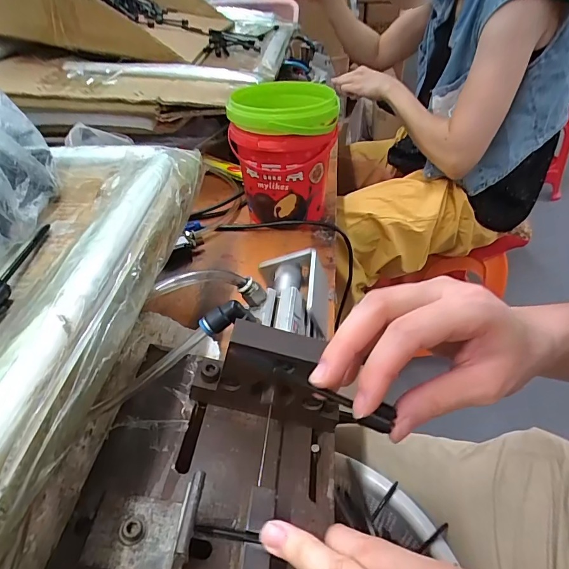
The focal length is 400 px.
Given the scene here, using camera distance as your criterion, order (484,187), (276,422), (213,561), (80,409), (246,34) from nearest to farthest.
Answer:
(80,409)
(213,561)
(276,422)
(484,187)
(246,34)

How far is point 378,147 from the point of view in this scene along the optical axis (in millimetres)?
1175

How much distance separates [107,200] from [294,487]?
0.822 ft

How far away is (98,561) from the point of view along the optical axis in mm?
197

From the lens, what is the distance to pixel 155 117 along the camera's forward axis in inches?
24.38

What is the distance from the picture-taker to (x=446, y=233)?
825 millimetres

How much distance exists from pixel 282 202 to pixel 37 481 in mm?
405

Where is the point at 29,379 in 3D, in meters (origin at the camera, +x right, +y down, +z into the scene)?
(-0.110, 0.041, 0.173)

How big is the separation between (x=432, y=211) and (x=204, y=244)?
1.520 feet

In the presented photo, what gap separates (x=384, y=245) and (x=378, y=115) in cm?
142.2

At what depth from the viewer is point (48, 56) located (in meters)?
0.70

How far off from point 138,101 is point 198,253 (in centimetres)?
27.1

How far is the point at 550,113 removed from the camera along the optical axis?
741 millimetres

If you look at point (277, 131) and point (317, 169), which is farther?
point (317, 169)

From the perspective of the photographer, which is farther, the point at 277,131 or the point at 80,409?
the point at 277,131

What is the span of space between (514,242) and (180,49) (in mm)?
938

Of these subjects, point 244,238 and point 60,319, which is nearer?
point 60,319

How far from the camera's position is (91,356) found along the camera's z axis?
0.20 m

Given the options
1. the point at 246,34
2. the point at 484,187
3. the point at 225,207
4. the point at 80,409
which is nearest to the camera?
the point at 80,409

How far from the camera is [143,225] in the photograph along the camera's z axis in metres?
0.28

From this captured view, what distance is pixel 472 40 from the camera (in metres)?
0.68

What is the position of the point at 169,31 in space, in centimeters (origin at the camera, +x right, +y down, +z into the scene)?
(-27.1, -59.6, 94.5)

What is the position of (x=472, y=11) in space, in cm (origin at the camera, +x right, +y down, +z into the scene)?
(31.5, -45.7, 67.1)
